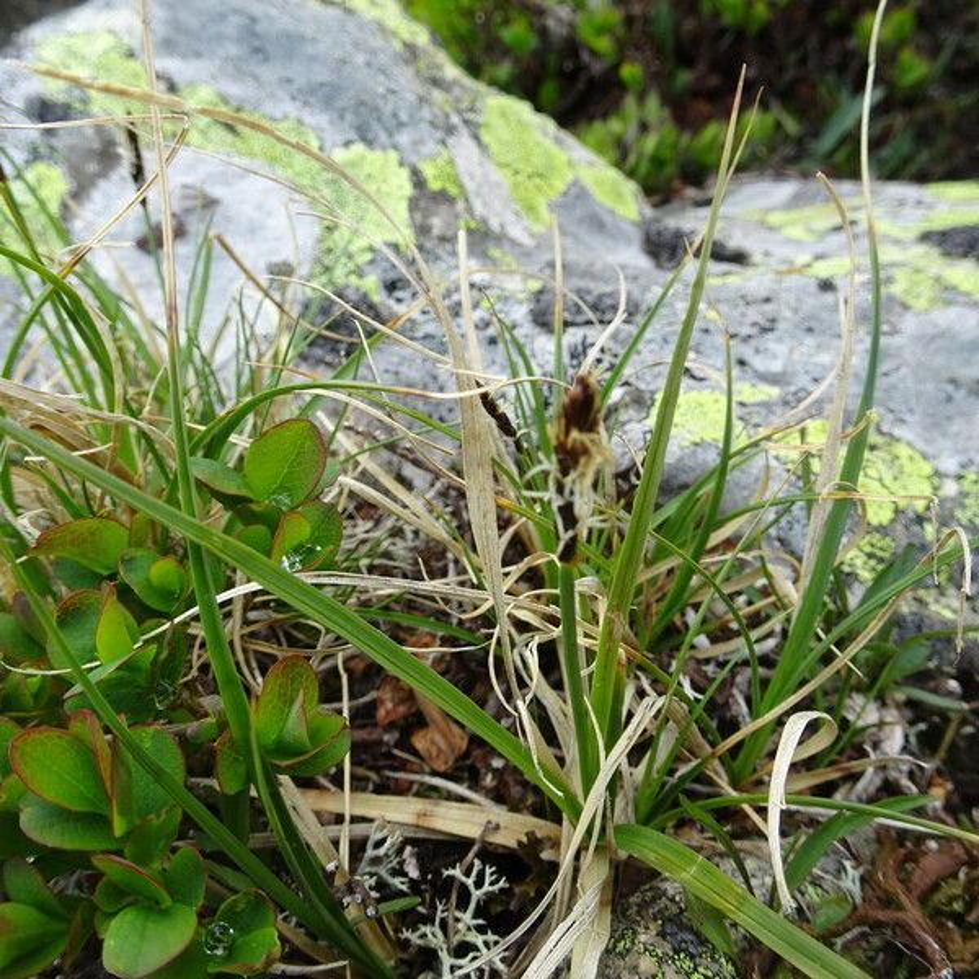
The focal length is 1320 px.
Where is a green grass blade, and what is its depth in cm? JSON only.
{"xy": [650, 482], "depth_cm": 20.6}
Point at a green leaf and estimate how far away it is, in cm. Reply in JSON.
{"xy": [141, 782], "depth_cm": 20.9}
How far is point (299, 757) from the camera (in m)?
0.211
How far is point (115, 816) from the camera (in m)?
0.202
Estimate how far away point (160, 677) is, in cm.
22.9
